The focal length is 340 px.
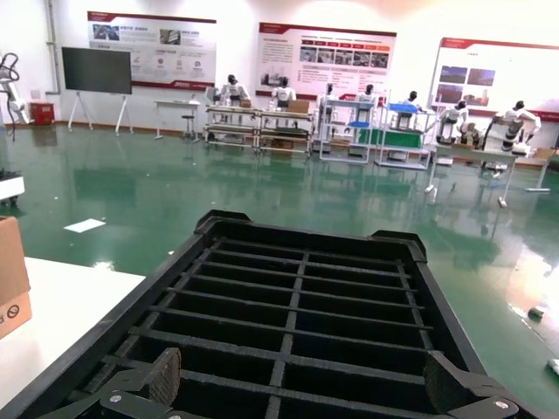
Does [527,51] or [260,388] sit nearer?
[260,388]

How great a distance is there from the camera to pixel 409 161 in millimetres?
6018

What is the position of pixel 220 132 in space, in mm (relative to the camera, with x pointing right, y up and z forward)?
(-1094, 1433, 6162)

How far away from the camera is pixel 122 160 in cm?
490.2

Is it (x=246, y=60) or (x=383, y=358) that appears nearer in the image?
(x=383, y=358)

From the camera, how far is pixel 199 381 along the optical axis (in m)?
0.281

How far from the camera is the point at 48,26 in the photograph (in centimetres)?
631.6

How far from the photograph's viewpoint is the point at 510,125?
4.176m

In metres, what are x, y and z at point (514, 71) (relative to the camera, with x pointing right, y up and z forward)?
(3.786, 2.283, 5.485)

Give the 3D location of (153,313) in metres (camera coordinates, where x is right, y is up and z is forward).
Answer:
(-0.135, -0.108, 0.360)

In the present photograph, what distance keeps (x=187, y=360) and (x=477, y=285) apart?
8.265 ft

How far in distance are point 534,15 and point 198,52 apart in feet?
18.377

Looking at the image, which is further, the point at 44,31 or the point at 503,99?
the point at 44,31

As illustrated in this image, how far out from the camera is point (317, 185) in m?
4.375

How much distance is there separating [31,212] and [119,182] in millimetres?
1120

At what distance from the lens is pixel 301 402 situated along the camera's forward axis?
0.265 m

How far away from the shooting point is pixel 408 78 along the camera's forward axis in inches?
229.26

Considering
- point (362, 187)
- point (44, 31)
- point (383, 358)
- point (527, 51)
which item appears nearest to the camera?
point (383, 358)

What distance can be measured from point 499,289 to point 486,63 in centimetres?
472.5

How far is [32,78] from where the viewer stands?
6.141 metres

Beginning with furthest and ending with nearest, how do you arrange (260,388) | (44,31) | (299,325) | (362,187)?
(44,31), (362,187), (299,325), (260,388)

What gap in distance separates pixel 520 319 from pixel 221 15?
251.92 inches

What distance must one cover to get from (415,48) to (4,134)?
6984mm
